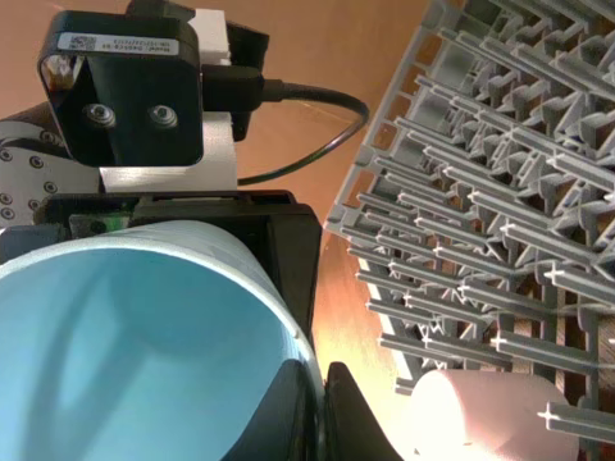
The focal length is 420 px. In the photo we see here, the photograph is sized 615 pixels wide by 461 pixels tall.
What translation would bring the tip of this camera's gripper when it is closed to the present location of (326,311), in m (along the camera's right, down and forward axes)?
(0.033, 0.114, 0.668)

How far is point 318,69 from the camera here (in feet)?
2.210

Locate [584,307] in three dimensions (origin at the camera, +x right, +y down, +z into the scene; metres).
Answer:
(0.192, 0.054, 0.282)

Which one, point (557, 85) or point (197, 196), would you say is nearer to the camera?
point (197, 196)

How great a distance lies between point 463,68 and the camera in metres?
0.487

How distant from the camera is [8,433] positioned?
0.097 m

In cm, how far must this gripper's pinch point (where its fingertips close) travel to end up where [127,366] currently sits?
6.3

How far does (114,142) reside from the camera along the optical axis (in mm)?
147

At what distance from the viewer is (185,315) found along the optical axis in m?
0.137

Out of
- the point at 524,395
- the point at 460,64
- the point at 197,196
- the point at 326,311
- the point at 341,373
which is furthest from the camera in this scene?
the point at 326,311

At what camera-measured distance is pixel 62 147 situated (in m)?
0.203

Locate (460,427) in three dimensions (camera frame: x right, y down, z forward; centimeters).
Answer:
(9.0, 11.6, 24.2)

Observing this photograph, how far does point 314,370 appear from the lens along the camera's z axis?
3.35 inches

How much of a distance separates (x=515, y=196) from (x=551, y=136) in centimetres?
6.0

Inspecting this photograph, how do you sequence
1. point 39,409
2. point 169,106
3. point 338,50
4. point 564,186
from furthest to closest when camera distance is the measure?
point 338,50, point 564,186, point 169,106, point 39,409

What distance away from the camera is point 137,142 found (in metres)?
0.148

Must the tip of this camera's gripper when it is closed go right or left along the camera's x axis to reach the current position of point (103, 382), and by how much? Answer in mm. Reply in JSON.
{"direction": "left", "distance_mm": 60}

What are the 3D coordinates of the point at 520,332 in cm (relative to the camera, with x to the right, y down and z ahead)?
(18.1, 8.6, 34.8)

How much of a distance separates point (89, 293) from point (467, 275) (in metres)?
0.387

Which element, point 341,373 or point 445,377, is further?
point 445,377

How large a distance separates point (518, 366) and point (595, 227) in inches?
4.96

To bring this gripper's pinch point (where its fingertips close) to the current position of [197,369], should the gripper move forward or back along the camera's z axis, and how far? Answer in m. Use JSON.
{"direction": "forward", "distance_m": 0.038}

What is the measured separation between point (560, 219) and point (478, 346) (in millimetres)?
121

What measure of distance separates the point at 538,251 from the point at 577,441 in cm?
14.2

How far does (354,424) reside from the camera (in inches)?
2.52

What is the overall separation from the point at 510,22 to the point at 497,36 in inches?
0.89
